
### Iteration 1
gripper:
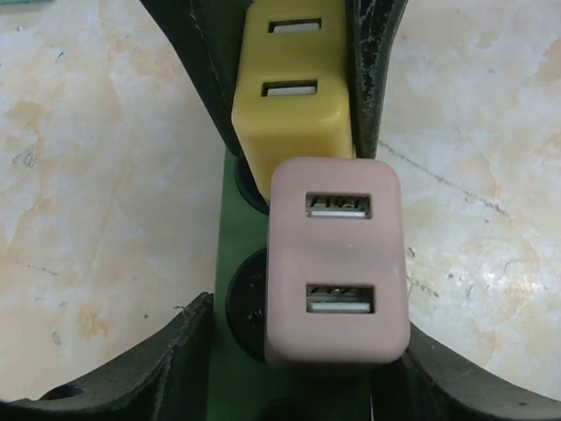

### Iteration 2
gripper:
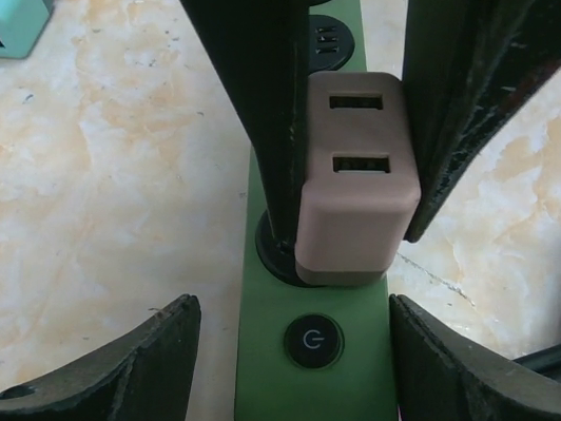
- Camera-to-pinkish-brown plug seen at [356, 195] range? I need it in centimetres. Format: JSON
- {"result_cm": 10}
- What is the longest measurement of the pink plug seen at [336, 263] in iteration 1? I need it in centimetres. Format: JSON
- {"result_cm": 4}
